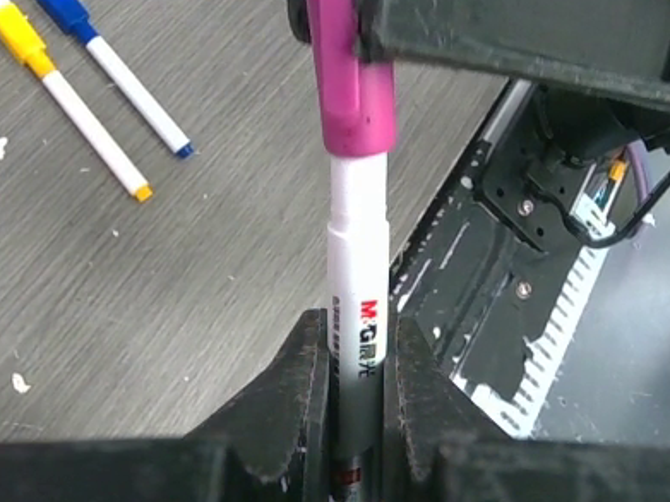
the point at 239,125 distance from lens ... 36.8cm.
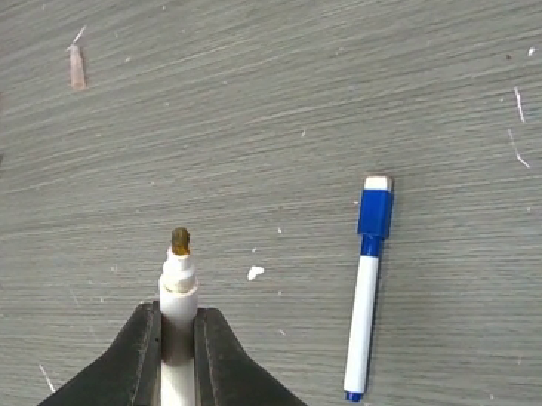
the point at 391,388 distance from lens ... 28.4cm.
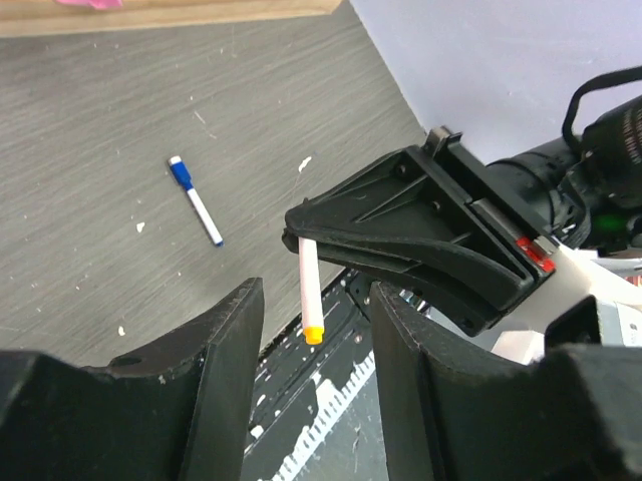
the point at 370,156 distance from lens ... 62.9cm.
